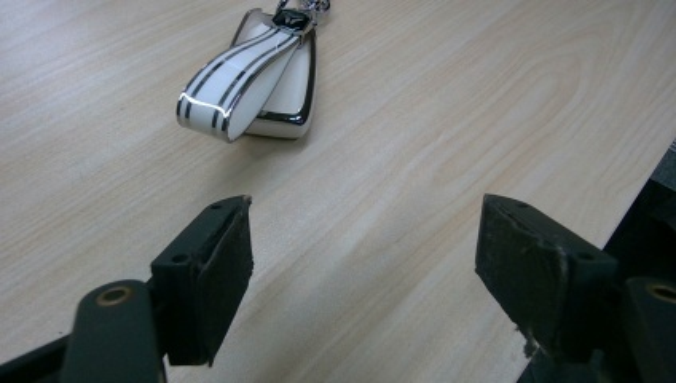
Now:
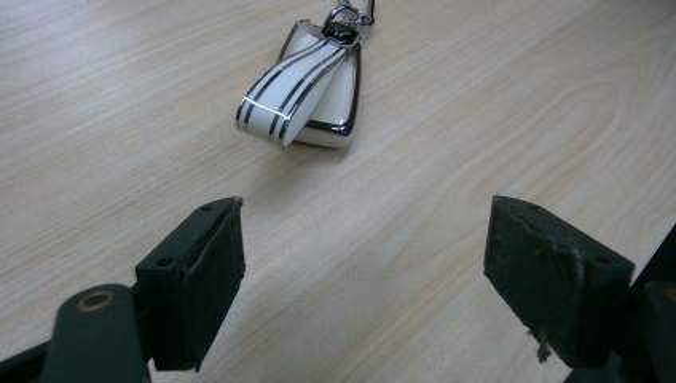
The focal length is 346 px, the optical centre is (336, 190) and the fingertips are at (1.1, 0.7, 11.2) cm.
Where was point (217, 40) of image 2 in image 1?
[167, 37]
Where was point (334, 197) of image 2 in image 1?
[293, 188]
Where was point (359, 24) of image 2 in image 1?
[313, 10]
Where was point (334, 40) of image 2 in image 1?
[285, 28]
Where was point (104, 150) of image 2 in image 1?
[52, 157]
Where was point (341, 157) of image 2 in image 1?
[300, 147]
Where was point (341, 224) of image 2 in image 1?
[302, 215]
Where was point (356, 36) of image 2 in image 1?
[309, 22]
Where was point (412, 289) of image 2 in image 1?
[376, 276]
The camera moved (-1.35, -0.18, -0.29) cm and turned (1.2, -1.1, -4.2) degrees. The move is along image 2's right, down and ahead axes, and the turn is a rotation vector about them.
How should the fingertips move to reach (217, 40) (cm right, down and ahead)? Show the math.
In image 1: (167, 37)
Lens distortion: small
Without the rotation = (167, 37) rotated by (-1.2, 1.1, 4.2) degrees = (188, 35)
Parallax in x = 188 - 217 = -29 px
Pixels from centre = 188 - 336 = -148 px
Depth = (focal length * move right - pixels from centre * move ahead) / parallax = (346 * (-1.35) - (-148) * (-0.29)) / (-29) = (-467.1 - 42.92) / (-29) = -510.02 / (-29) = 17.6 cm
Right of the camera = (x - centre x) * depth / focal length = (217 - 336) * 17.6 / 346 = -6.1 cm
Down from the camera = (y - centre y) * depth / focal length = (40 - 190) * 17.6 / 346 = -7.6 cm
From the fingertips = (right, down, depth) - fingertips = (-6.1, -7.6, 17.6) - (1.1, 0.7, 11.2) = (-7.2, -8.3, 6.4) cm
Between the fingers? no
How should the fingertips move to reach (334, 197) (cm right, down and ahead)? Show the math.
In image 1: (293, 188)
Lens distortion: small
Without the rotation = (293, 188) rotated by (-1.2, 1.1, 4.2) degrees = (300, 192)
Parallax in x = 300 - 334 = -34 px
Pixels from centre = 300 - 336 = -36 px
Depth = (focal length * move right - pixels from centre * move ahead) / parallax = (346 * (-1.35) - (-36) * (-0.29)) / (-34) = (-467.1 - 10.44) / (-34) = -477.54 / (-34) = 14.0 cm
Right of the camera = (x - centre x) * depth / focal length = (334 - 336) * 14.0 / 346 = -0.1 cm
Down from the camera = (y - centre y) * depth / focal length = (197 - 190) * 14.0 / 346 = 0.3 cm
From the fingertips = (right, down, depth) - fingertips = (-0.1, 0.3, 14.0) - (1.1, 0.7, 11.2) = (-1.2, -0.4, 2.8) cm
Between the fingers? no
